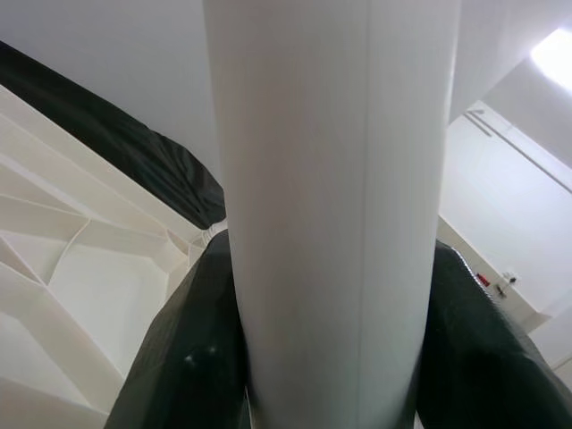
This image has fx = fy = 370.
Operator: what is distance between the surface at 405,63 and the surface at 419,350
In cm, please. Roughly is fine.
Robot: Just about 5 cm.
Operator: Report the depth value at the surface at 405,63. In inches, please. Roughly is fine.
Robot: 2 in from the camera.
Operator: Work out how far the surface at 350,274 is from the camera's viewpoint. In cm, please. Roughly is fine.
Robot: Roughly 5 cm.
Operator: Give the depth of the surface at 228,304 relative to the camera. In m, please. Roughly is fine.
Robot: That's 0.06 m.
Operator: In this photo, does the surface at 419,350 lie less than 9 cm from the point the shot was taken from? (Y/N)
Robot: Y
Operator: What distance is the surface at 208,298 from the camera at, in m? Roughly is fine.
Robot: I'd say 0.06 m.
